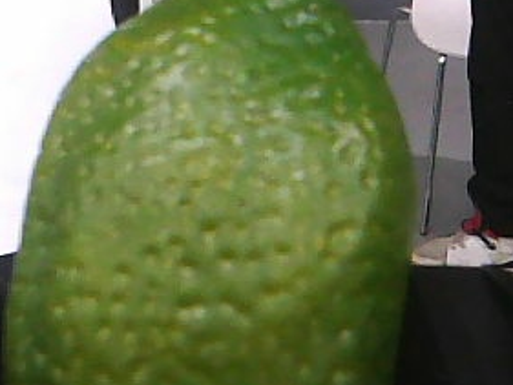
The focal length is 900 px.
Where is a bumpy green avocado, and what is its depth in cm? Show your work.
Pixel: (210, 287)
Endpoints: (22, 241), (404, 295)
Apparent size = sqrt((404 - 22)^2 + (295 - 241)^2) = 386 px
Real size: about 4.5 cm
Distance = focal length * real size / apparent size = 900 * 4.5 / 386 = 10.5 cm
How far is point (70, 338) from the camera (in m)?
0.100
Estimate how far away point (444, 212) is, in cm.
244.7
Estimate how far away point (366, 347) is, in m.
0.101
